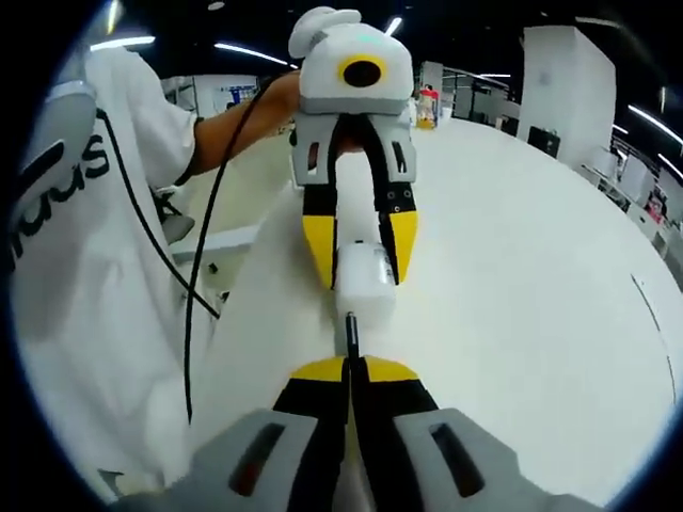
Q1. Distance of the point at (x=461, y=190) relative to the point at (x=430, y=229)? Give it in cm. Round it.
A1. 14 centimeters

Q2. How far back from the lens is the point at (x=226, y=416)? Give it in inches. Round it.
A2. 4 inches

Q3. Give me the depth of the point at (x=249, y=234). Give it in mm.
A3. 363 millimeters

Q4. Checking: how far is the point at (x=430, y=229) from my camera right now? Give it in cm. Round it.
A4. 23 centimeters

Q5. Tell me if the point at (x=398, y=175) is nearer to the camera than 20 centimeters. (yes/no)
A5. yes

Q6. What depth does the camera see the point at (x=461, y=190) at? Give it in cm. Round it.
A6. 31 centimeters

